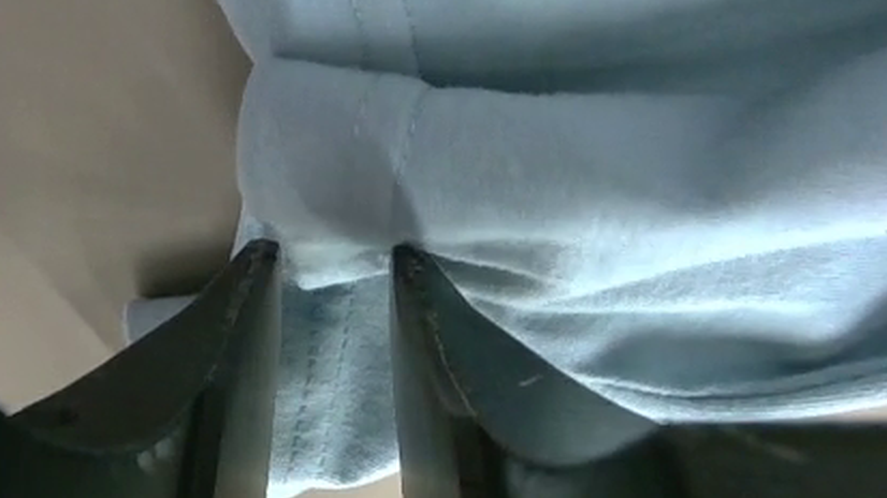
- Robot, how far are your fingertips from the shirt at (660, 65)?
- 2.5 inches
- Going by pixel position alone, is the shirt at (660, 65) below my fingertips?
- no
